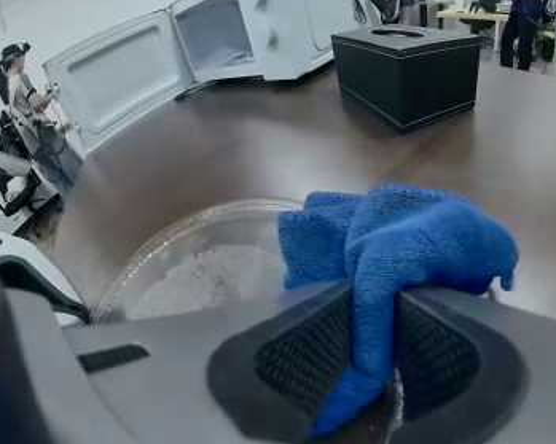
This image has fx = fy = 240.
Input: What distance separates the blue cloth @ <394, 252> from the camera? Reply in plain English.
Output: Looking through the camera, the blue cloth @ <394, 252> is about 95 mm away.
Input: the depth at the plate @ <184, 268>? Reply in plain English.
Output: In camera coordinates, the plate @ <184, 268> has a depth of 211 mm.
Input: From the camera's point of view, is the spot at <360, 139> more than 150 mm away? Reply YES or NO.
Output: YES
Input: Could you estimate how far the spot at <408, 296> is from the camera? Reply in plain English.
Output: The distance between the camera and the spot at <408, 296> comes out to 86 mm.
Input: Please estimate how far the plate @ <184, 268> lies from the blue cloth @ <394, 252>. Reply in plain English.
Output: The distance of the plate @ <184, 268> from the blue cloth @ <394, 252> is about 173 mm.
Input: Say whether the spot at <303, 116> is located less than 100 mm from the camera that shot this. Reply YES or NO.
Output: NO
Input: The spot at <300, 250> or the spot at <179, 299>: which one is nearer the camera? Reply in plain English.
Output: In the comparison between the spot at <300, 250> and the spot at <179, 299>, the closer to the camera is the spot at <300, 250>.
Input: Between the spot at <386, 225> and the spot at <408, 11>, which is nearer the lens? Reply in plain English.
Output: The spot at <408, 11> and the spot at <386, 225> differ in depth, and the closer of them is the spot at <386, 225>.
